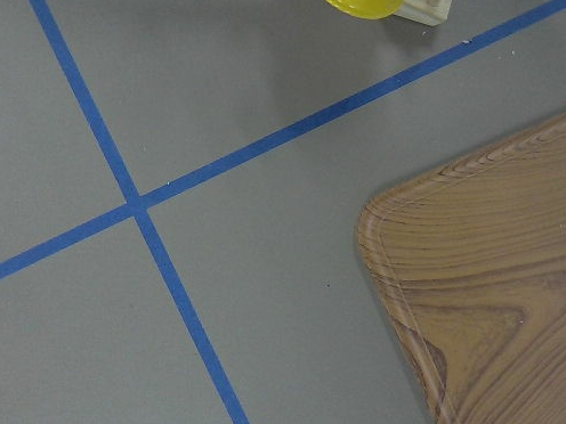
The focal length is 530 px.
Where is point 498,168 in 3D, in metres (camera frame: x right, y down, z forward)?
(0.151, -0.031, 0.365)

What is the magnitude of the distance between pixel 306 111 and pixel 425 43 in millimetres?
100

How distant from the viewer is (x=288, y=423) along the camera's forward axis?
1.239ft

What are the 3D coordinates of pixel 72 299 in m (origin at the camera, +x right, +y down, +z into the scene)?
(-0.146, 0.060, 0.377)

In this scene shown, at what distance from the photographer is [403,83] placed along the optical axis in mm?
377

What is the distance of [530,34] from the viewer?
0.378 meters

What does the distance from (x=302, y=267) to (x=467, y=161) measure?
0.452ft

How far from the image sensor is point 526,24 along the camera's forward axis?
1.239 ft

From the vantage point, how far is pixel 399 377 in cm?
37.8

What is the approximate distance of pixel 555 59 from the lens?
378mm

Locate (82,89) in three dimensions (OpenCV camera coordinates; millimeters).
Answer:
(-141, -87, 376)

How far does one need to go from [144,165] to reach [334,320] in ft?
0.569

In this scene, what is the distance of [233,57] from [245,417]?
0.255 meters

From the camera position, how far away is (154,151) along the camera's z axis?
14.82 inches

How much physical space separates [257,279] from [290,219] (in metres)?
0.049

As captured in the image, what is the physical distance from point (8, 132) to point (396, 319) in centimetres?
30.0

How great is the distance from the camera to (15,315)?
377 mm

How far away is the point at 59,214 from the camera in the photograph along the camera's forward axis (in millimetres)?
376
